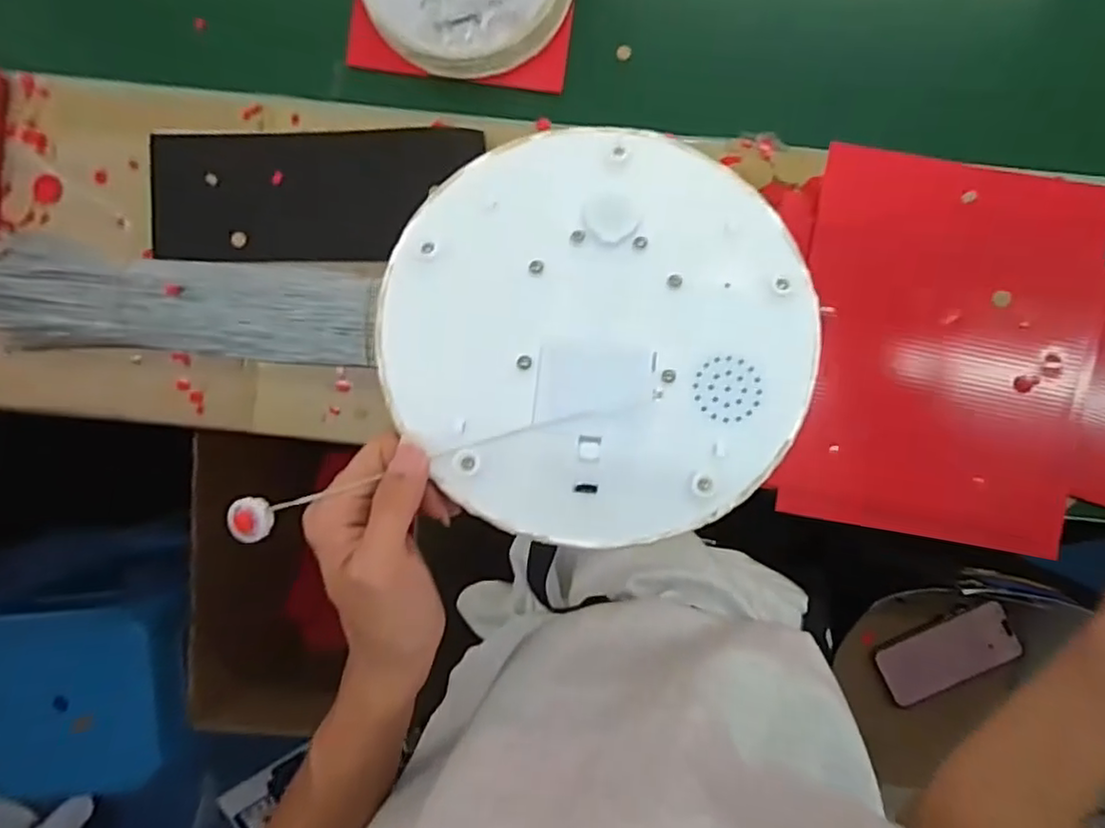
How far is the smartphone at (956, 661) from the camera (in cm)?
71.7
